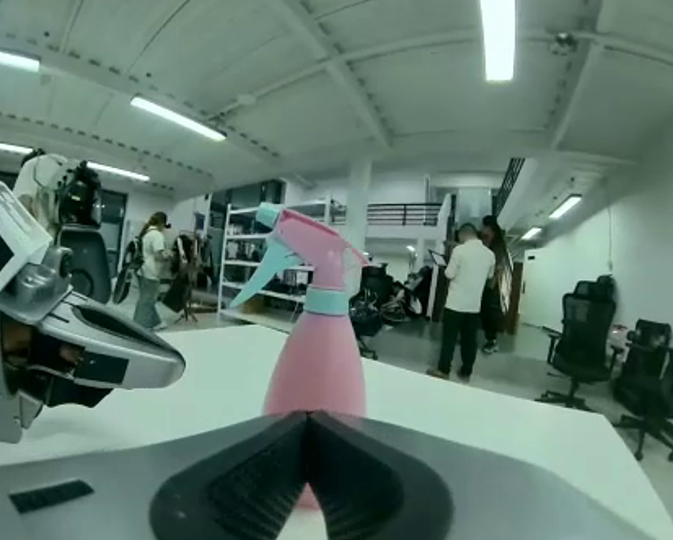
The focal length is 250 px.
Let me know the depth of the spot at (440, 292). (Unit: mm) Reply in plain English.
The spot at (440, 292) is at a depth of 4562 mm.
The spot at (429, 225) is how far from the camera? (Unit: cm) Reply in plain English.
Along the camera's viewing axis, the spot at (429, 225) is 492.4 cm out.
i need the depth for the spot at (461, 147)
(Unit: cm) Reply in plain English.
The distance between the lens and the spot at (461, 147) is 292.1 cm.
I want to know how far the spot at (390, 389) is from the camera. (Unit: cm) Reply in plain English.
The camera sees the spot at (390, 389) at a depth of 39.5 cm.
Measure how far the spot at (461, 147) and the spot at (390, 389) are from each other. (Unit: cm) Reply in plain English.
Straight-line distance, the spot at (461, 147) to the spot at (390, 389): 345.4 cm.
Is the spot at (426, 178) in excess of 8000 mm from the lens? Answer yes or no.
no
